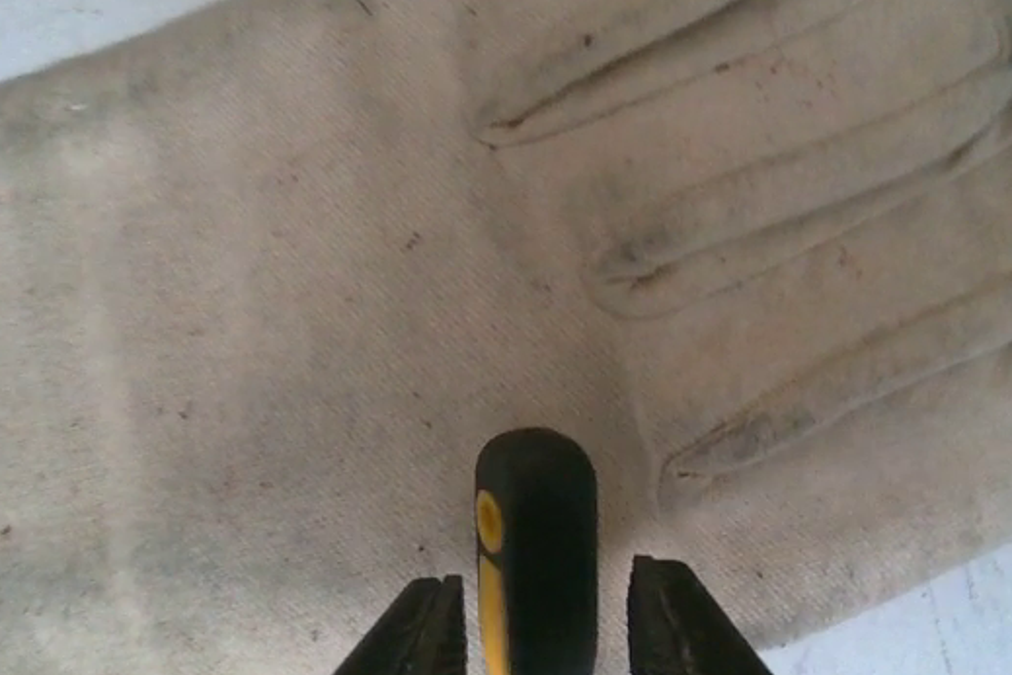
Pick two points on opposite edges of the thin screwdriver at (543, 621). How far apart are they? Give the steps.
Physical size ≈ 1.6 cm
Opposite edges: (480, 621), (595, 621)
Size in pixels = 595 - 480 = 115 px
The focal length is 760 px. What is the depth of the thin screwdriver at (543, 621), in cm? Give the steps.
Depth = focal length × physical size / size in pixels = 760 × 1.6 / 115 = 10.6 cm
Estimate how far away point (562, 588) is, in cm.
10.2
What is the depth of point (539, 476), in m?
0.104
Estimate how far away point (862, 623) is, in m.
0.139
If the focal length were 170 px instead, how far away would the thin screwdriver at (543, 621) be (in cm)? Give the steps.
Depth = focal length × physical size / size in pixels = 170 × 1.6 / 115 = 2.4 cm
